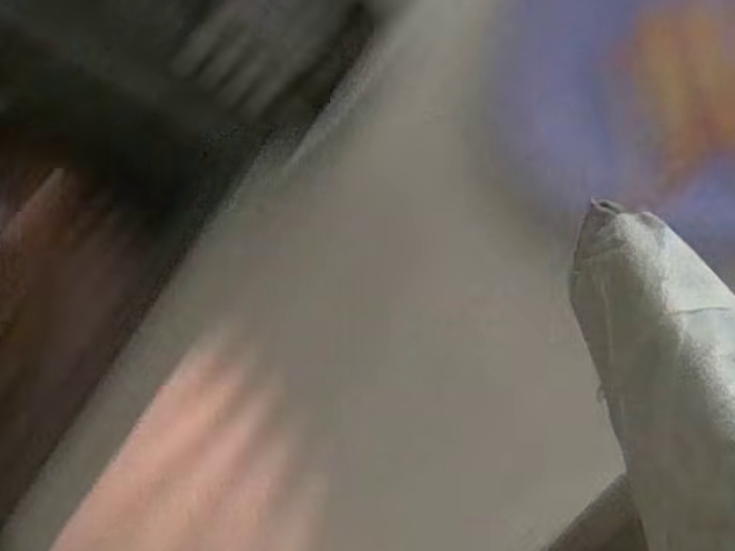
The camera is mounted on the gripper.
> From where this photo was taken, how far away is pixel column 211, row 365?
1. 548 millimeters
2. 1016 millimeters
1.
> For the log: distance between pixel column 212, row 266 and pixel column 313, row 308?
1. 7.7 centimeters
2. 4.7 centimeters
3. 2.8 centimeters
1.
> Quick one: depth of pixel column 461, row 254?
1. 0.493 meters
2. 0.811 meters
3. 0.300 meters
1.
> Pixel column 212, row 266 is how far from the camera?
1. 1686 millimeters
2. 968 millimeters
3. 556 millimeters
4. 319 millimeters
3.
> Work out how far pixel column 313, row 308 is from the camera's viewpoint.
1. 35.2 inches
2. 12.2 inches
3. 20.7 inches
3.
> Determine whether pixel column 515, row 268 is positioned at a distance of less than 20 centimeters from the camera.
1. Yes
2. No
2.
